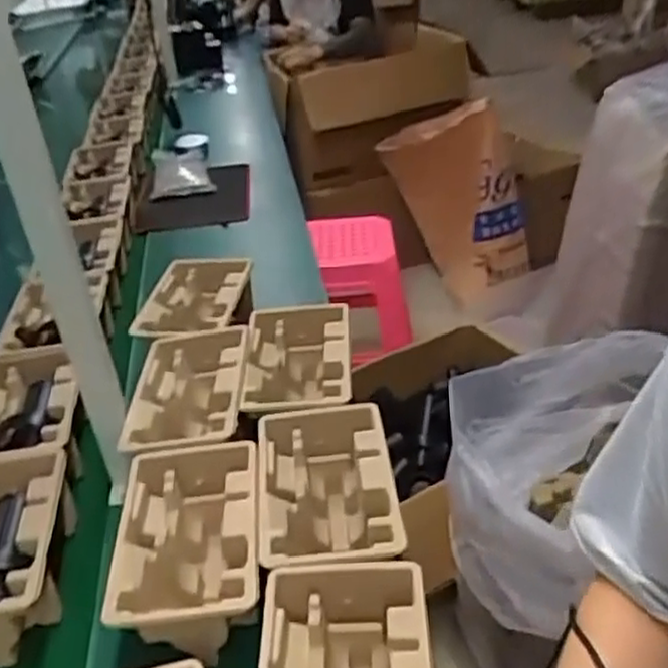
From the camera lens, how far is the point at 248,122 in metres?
2.006

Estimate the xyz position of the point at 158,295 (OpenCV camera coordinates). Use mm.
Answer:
(-274, -59, 1138)

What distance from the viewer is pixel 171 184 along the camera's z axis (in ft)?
5.331

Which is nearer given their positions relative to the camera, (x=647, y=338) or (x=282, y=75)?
(x=647, y=338)

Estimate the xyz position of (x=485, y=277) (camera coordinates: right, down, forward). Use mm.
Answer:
(473, -175, 2306)

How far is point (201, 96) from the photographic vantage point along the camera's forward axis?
2040 mm

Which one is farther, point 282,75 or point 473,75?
point 473,75

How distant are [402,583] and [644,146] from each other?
2.777 feet

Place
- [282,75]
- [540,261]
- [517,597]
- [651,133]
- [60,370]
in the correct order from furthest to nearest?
[540,261]
[282,75]
[651,133]
[517,597]
[60,370]

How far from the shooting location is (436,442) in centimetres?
164.7

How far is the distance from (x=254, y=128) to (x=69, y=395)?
1.254 meters

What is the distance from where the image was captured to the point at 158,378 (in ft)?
3.305

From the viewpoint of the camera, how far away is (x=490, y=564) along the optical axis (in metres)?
1.132

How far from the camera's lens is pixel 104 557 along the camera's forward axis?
91.9cm

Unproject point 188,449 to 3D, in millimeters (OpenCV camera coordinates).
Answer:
(-169, 134, 846)

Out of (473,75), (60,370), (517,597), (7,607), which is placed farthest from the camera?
(473,75)

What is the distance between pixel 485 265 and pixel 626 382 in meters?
1.031

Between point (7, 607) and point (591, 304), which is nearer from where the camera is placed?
point (7, 607)

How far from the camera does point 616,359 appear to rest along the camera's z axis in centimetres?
129.9

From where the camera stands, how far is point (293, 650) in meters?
0.666

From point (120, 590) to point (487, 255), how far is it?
176.2 cm

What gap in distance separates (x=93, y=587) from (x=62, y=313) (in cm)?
34.8

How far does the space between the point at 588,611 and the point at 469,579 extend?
787 mm
